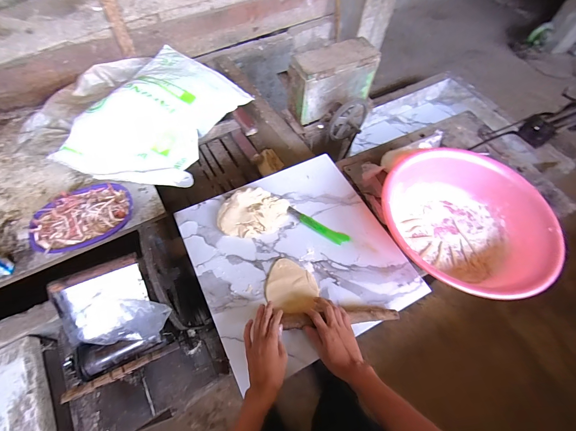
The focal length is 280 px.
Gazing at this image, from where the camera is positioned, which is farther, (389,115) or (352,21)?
(389,115)

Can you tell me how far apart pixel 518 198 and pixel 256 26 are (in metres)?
1.582

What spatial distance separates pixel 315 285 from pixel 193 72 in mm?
983

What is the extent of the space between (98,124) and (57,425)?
90.4 centimetres

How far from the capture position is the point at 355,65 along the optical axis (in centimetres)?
110.4

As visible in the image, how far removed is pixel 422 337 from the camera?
5.077ft

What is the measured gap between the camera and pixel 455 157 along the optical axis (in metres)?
0.854

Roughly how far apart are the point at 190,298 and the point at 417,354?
125.3 cm

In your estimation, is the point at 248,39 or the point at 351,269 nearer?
the point at 351,269

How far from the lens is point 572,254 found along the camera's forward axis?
6.038ft

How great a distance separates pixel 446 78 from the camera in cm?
235.3

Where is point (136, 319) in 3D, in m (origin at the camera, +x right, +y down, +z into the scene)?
(-0.311, 0.214, 0.582)

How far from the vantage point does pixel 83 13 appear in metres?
1.151

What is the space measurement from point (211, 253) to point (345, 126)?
0.834 meters

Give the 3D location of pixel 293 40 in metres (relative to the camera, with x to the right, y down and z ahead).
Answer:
(0.031, -1.079, 1.741)

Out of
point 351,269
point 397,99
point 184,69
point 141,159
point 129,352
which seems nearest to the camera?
point 129,352

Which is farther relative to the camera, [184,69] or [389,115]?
[389,115]

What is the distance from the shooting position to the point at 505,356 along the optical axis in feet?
4.874

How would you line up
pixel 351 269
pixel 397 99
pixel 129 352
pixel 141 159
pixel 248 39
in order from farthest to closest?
pixel 397 99
pixel 248 39
pixel 141 159
pixel 351 269
pixel 129 352

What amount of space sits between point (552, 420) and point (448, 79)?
2339 millimetres

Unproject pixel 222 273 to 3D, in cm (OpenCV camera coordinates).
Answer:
(-16.1, 14.3, 70.1)

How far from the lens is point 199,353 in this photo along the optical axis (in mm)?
805

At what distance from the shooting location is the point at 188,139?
1.121 m
